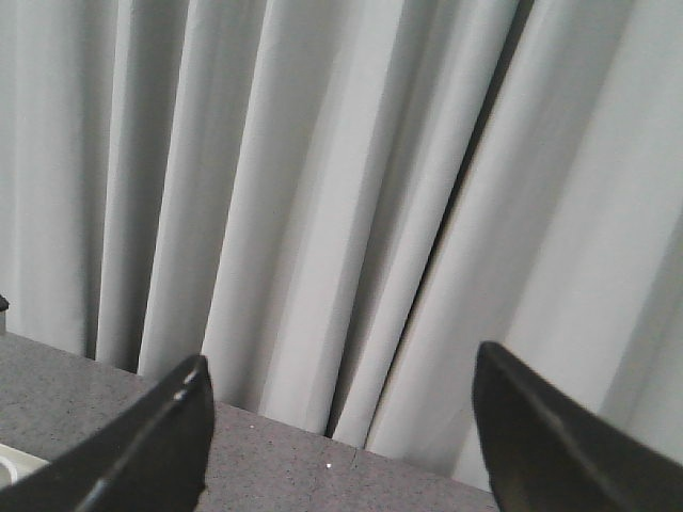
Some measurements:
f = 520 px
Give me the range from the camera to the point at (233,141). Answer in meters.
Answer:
0.662 m.
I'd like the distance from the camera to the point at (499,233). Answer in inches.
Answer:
23.7 in.
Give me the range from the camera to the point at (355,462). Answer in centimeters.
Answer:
63.9 cm.
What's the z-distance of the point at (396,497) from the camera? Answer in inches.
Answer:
23.5 in.
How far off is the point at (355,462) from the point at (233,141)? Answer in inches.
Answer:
16.6 in.
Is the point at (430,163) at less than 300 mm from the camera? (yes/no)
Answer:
No.
